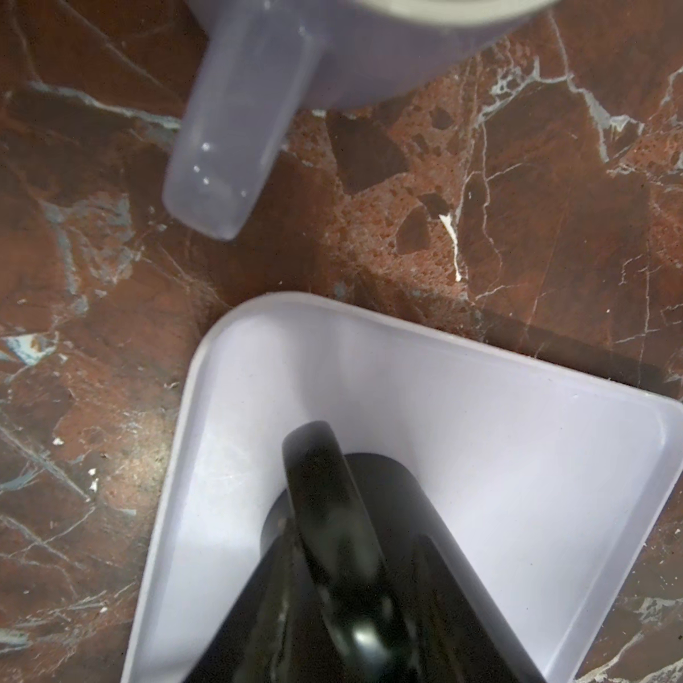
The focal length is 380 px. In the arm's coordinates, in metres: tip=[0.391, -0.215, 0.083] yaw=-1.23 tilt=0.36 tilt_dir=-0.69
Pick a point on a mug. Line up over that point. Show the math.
Mug: at (311, 53)
Going straight down, the gripper lands at: (353, 556)
Offset right in the picture: about -0.009 m
Offset up in the picture: about 0.099 m
Picture right, in the arm's axes = (cos(yaw), sin(yaw)) = (cos(-1.23), sin(-1.23)) = (0.334, -0.942)
Picture up, in the arm's axes = (-sin(yaw), cos(yaw)) = (0.942, 0.334)
Move = offset right * picture right + offset up * picture up = -0.009 * (0.334, -0.942) + 0.099 * (0.942, 0.334) = (0.090, 0.042) m
Goal = tip + move = (0.391, -0.215) + (0.090, 0.042) = (0.481, -0.173) m
Distance to move = sqrt(0.090^2 + 0.042^2) = 0.099 m
Lined up to begin with (within 0.02 m)? 0.099 >= 0.02, so no
